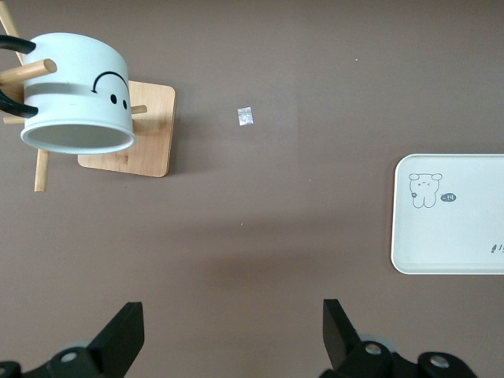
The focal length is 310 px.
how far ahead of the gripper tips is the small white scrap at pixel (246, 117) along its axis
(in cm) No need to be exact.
39 cm along the approach axis.
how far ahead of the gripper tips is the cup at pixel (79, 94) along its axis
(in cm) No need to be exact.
11 cm along the approach axis.
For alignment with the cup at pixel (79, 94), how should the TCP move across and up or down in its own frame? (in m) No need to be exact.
It's 0.14 m to the left and 0.14 m up.
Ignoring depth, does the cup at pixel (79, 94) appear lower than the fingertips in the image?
No.
